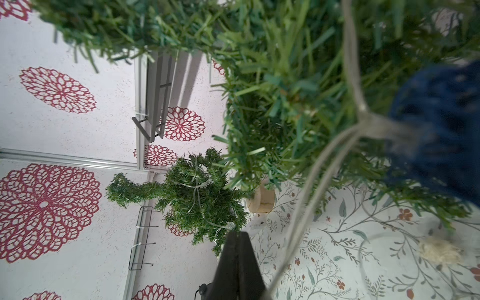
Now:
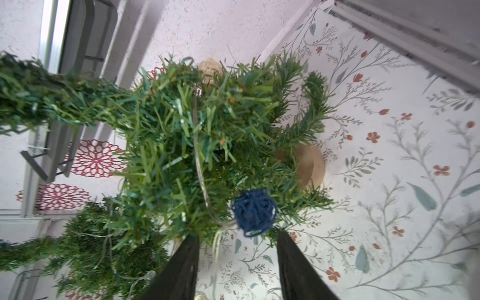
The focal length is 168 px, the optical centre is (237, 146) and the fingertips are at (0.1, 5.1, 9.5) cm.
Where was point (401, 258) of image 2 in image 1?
out of view
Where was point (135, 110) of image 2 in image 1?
[240, 22]
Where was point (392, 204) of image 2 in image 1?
out of view
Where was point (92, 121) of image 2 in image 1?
[192, 45]
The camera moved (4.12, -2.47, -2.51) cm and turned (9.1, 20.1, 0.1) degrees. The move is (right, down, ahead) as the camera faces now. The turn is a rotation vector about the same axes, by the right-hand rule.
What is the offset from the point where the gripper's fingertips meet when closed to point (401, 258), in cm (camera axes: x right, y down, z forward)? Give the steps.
Same point in image 1: out of view, so can't triangulate
Depth ~ 21.5 cm
Right of the camera ~ 21.0 cm
Down from the camera ~ 13.4 cm
Offset = (right, down, depth) - fingertips = (21.0, 13.4, 21.5) - (0.1, 5.1, 9.5) = (20.9, 8.3, 12.0) cm
If I closed now, would that point be between the fingertips? no
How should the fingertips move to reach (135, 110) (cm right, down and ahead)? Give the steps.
Same point in image 1: (240, 22)
Lens distortion: small
Corrected for the turn = (240, 22) rotated by (-9.1, -20.1, -0.1) degrees = (181, 54)
Disparity in y = 54 - 110 = -56 px
Pixels from centre = 54 - 146 = -92 px
Depth = (focal length * move down - pixels from centre * move ahead) / disparity = (168 * (-2.47) - (-92) * (-2.51)) / (-56) = (-414.96 - 230.92) / (-56) = -645.88 / (-56) = 11.5 cm
Right of the camera ~ -7.0 cm
Down from the camera ~ -2.3 cm
Offset = (right, down, depth) - fingertips = (-7.0, -2.3, 11.5) - (0.1, 5.1, 9.5) = (-7.1, -7.4, 2.0) cm
If I closed now, would that point be between the fingertips? no
